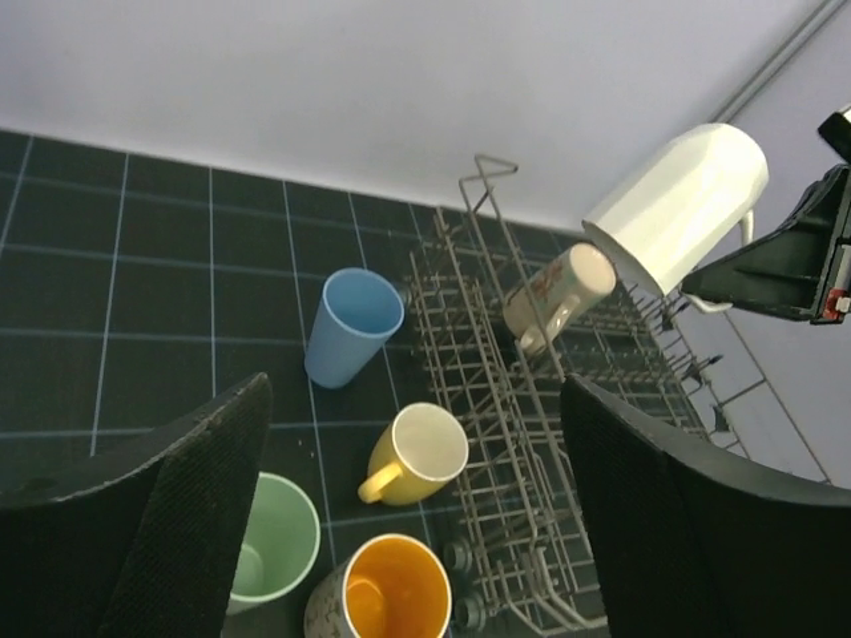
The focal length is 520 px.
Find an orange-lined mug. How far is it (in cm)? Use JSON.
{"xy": [388, 592], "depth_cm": 47.0}
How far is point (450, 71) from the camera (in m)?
0.74
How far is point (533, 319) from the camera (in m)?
0.70
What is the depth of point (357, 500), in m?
0.54
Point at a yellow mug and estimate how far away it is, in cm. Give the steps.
Location: (420, 452)
Opposite edges: (384, 501), (450, 415)
Size in pixels = sqrt((450 - 384)^2 + (501 - 415)^2) = 108 px
Real size: about 11.1 cm
Depth = focal length * real size / size in pixels = 520 * 11.1 / 108 = 53.4 cm
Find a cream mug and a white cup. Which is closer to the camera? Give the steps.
Cream mug: at (568, 286), depth: about 64.8 cm
White cup: at (660, 222), depth: about 35.1 cm
Compare the depths: 35.1 < 64.8
Closer to the camera: white cup
